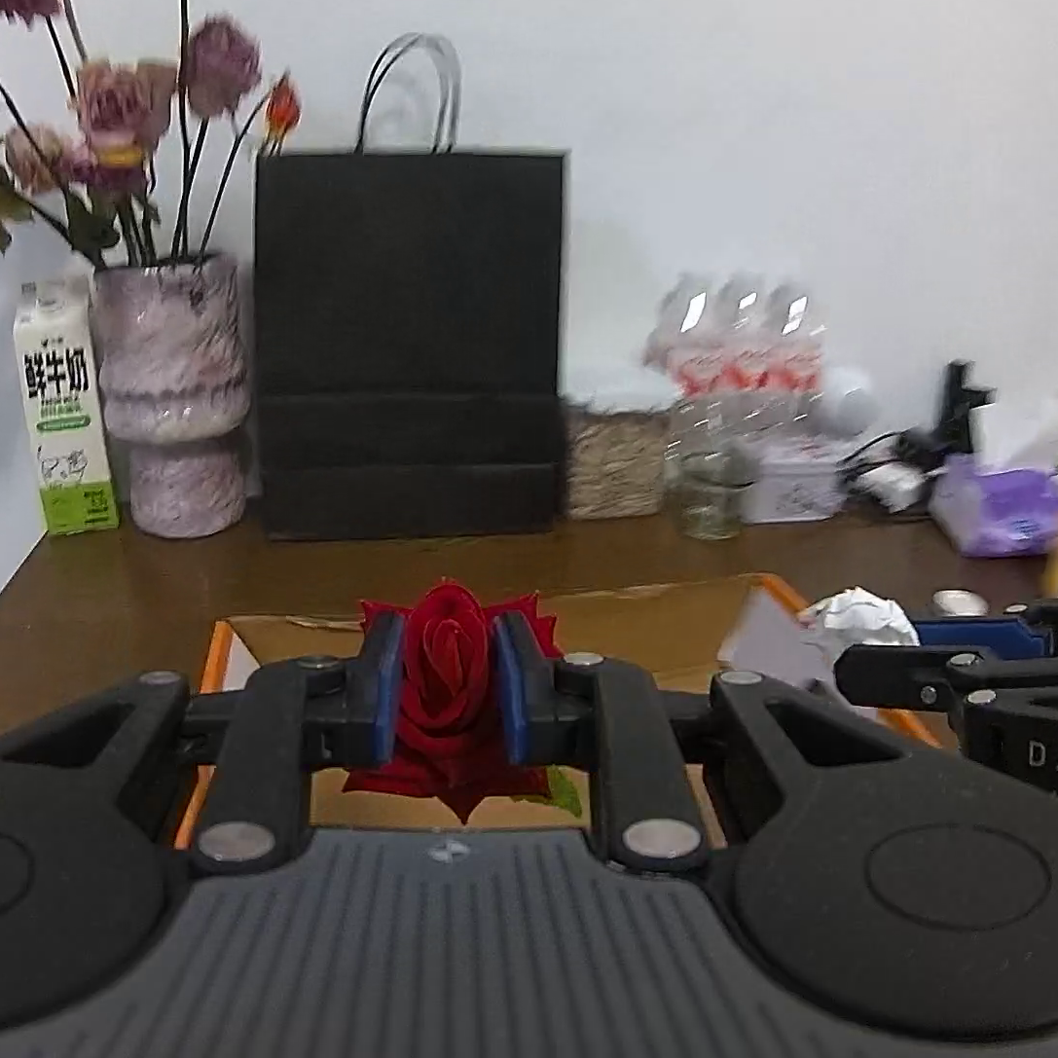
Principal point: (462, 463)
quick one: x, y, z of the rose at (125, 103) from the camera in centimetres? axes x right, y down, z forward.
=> (-21.3, -22.6, 40.3)
